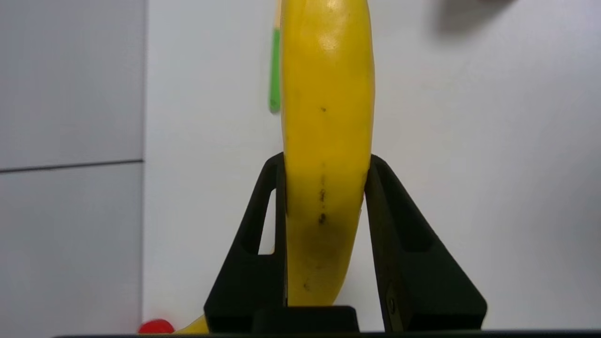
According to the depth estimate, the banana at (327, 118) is 98 mm from the camera.
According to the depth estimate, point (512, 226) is 243 mm from the camera.
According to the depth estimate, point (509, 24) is 231 mm from the camera.
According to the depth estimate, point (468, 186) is 252 mm from the camera.
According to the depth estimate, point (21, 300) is 318 mm from the camera.
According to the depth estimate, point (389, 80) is 268 mm from the camera.
